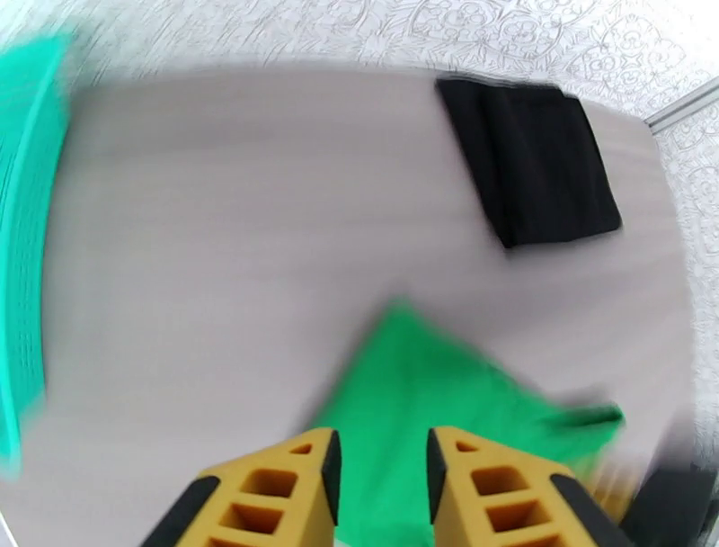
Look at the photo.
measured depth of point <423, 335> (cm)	33.4
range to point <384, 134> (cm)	36.5
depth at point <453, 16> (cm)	32.2
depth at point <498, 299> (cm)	36.9
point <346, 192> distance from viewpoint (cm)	34.0
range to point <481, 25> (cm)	33.6
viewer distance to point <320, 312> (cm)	31.2
